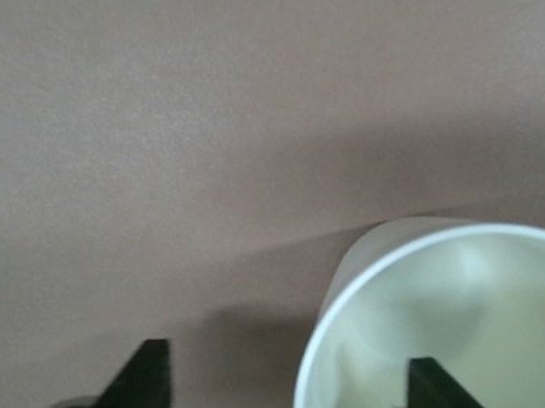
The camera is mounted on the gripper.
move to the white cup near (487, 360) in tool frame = right 2.5 inches, up 0.0 inches, forward 0.5 inches
